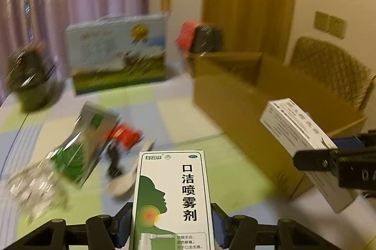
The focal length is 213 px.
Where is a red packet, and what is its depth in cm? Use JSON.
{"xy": [125, 136], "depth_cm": 39.3}
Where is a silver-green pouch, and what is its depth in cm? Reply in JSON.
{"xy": [82, 145], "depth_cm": 34.4}
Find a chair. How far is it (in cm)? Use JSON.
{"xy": [333, 72], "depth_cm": 62.3}
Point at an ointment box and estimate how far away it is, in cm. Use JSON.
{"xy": [298, 140], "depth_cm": 16.9}
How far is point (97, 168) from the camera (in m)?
0.358
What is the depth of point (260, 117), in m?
0.313
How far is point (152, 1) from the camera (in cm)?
108.1
